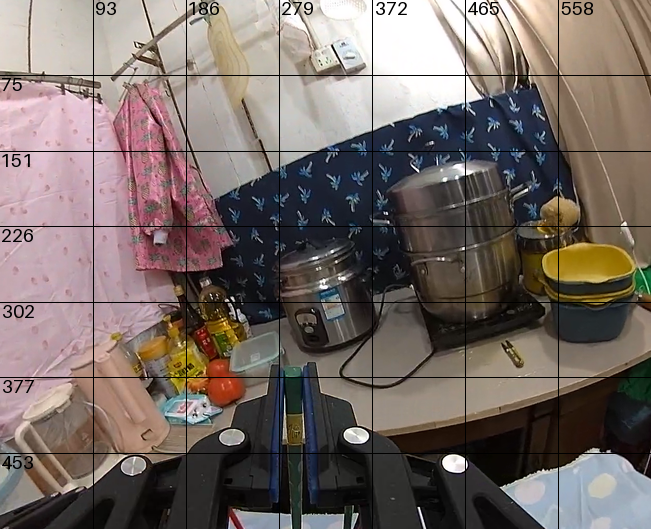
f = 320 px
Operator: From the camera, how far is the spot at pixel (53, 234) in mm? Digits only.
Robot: 663
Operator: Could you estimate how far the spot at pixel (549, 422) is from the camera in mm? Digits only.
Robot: 559
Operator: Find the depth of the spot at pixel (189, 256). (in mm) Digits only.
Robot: 1065
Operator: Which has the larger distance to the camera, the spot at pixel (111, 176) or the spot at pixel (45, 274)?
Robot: spot at pixel (111, 176)
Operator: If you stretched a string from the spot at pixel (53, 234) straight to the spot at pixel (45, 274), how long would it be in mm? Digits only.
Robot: 128
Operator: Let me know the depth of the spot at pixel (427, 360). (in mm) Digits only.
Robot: 637
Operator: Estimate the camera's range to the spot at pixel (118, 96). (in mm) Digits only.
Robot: 1043
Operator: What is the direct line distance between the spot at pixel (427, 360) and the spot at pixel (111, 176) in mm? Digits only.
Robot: 1148
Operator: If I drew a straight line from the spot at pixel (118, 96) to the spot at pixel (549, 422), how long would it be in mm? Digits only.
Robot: 1898
